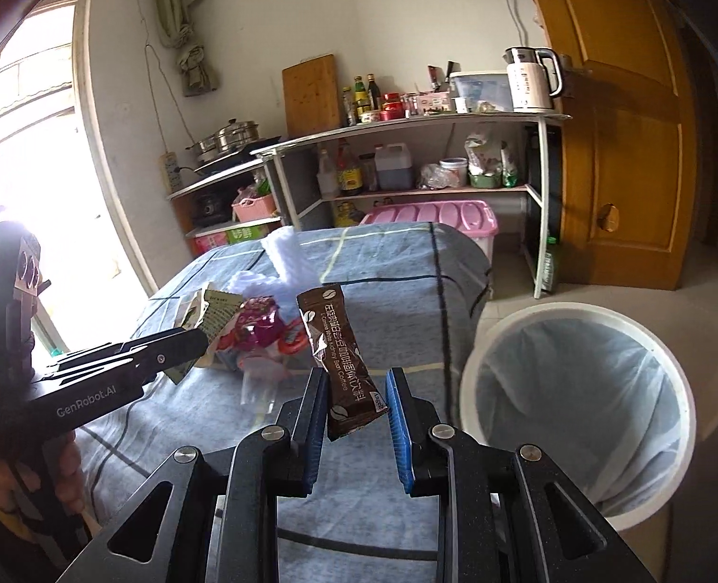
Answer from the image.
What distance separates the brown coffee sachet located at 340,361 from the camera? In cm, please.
12.7 cm

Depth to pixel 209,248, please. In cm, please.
147.8 cm

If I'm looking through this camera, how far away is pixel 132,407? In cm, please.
24.1 cm

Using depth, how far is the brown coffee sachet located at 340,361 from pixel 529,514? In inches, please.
3.9 in

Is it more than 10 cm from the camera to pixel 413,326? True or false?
True

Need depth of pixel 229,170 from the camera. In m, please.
1.094 m

